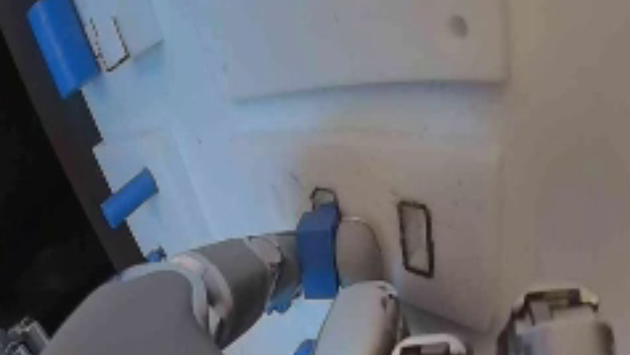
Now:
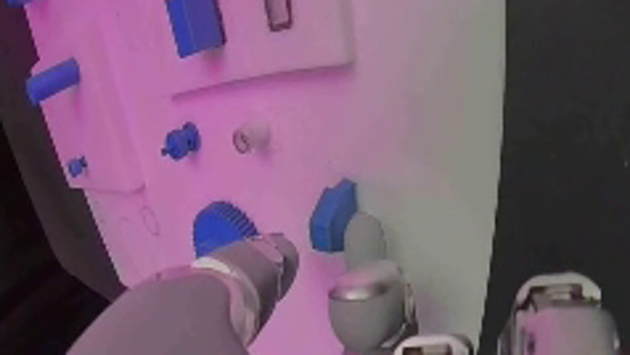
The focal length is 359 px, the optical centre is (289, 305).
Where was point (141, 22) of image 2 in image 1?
[232, 166]
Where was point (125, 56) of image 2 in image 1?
[211, 185]
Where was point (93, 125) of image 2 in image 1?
[175, 231]
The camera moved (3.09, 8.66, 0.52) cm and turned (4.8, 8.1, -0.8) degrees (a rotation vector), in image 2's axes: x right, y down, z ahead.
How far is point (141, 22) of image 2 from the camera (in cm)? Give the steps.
Same point in image 1: (232, 166)
Lens distortion: too large to triangulate
Estimated depth ≈ 17.0 cm
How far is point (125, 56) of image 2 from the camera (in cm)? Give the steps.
Same point in image 1: (211, 185)
Lens distortion: too large to triangulate
Estimated depth ≈ 19.4 cm
